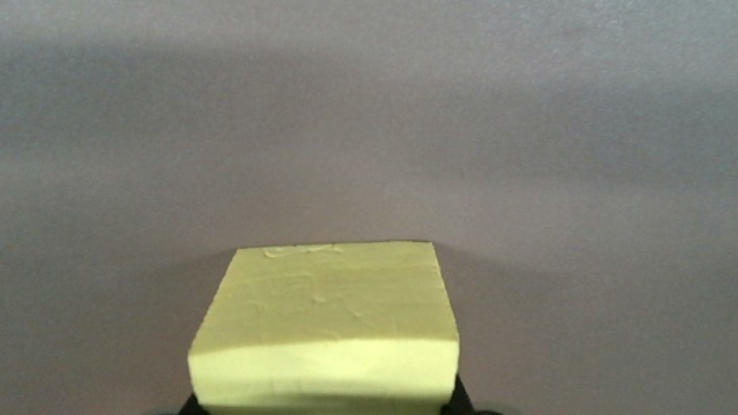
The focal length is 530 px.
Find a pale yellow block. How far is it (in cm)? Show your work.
Position in the image: (322, 355)
Opposite edges: (190, 372), (455, 372)
Size in pixels = 455 - 190 = 265 px
Real size ≈ 6.0 cm
Depth = focal length · real size / size in pixels = 530 · 6.0 / 265 = 12.0 cm
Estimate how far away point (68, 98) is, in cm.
15.9
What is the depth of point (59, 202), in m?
0.168
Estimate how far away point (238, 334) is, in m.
0.120
